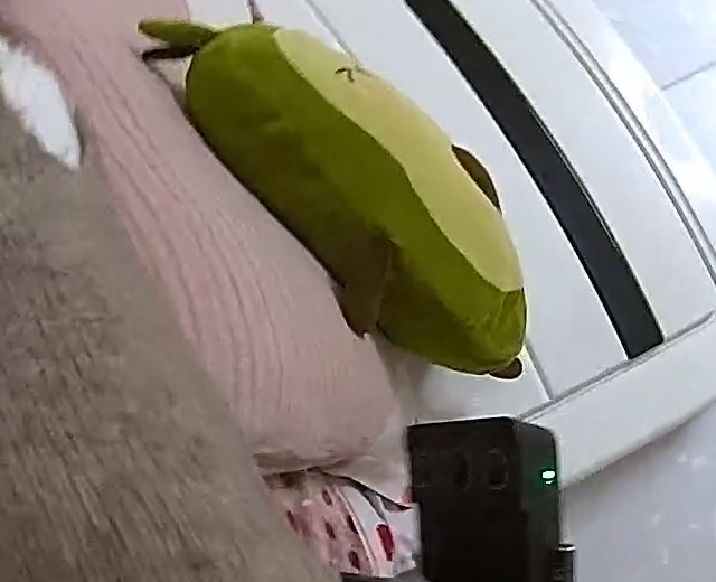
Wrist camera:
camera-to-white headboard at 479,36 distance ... 83.5 cm
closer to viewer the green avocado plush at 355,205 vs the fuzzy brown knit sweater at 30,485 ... the fuzzy brown knit sweater
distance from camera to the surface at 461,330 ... 54.8 cm
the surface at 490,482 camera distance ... 28.5 cm
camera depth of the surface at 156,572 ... 10.9 cm
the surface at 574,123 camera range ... 80.4 cm
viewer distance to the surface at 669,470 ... 82.3 cm
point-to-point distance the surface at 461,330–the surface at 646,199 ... 38.9 cm
